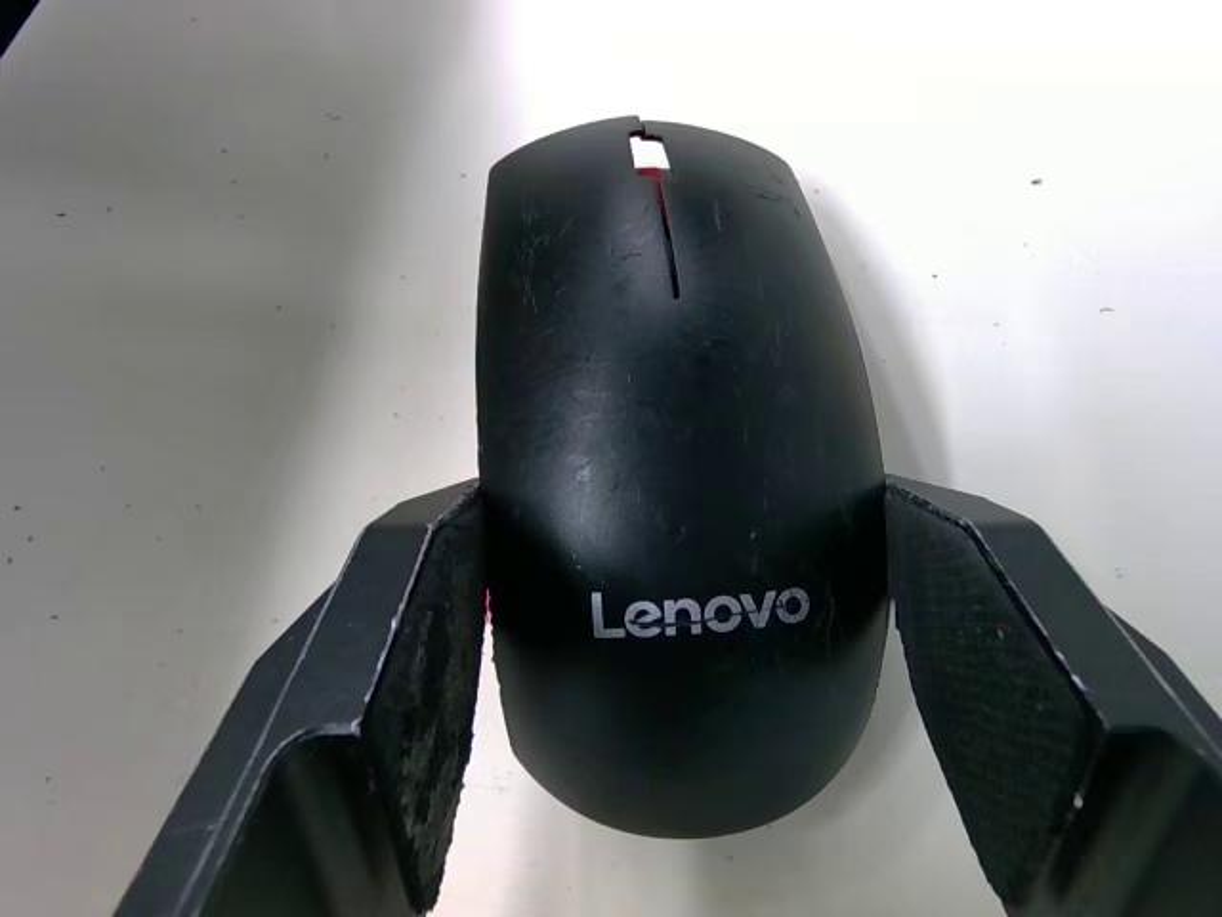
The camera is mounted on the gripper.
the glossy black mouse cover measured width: 53 mm
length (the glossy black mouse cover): 105 mm
